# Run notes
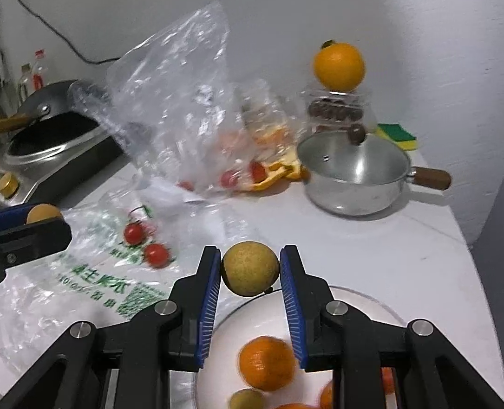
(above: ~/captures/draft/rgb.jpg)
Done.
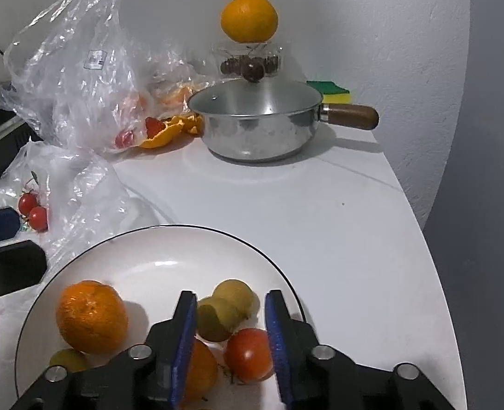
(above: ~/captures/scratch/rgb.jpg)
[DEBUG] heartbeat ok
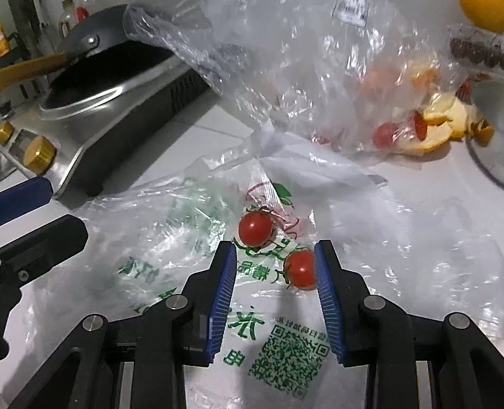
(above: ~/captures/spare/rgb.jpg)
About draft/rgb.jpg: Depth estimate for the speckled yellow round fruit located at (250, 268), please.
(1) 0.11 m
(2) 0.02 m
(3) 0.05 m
1

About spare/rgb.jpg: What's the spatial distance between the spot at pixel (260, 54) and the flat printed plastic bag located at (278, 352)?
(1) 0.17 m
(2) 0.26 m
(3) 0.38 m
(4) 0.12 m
2

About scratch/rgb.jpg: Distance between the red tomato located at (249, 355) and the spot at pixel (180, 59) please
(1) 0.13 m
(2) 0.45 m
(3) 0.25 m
2

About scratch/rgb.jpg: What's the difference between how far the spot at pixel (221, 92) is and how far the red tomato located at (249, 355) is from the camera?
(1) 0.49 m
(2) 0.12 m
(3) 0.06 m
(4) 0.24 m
4

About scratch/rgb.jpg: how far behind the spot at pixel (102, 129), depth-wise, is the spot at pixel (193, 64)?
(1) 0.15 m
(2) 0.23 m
1

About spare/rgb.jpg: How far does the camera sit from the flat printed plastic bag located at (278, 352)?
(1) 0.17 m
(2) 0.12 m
1

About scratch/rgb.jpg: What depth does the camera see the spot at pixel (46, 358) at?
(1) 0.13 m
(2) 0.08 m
1

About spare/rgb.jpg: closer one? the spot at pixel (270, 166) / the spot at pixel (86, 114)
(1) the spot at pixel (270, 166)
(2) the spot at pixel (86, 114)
1

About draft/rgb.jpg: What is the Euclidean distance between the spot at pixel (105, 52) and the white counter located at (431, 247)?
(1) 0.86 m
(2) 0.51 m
1

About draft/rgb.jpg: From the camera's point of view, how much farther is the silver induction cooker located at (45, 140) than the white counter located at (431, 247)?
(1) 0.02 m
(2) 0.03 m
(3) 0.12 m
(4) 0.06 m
3

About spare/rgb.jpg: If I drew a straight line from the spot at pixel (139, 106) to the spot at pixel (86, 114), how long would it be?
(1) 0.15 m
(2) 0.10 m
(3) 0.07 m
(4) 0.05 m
3

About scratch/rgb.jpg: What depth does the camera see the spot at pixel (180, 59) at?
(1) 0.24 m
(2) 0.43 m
2

